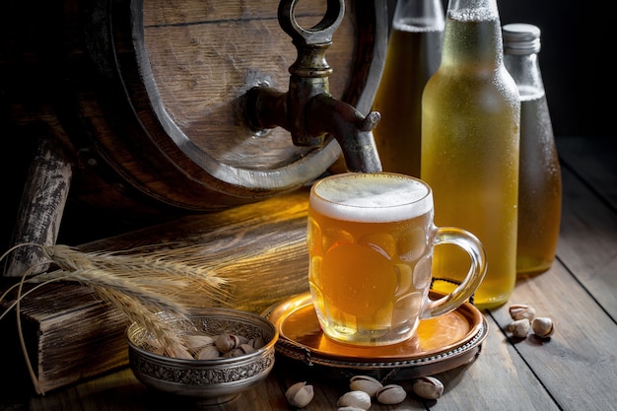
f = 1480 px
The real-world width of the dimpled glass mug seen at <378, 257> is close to 13.1 centimetres.
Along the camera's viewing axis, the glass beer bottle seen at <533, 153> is 134.6 centimetres out.
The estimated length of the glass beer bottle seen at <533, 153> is 22.5 centimetres.
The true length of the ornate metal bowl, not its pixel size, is 10.2 centimetres.
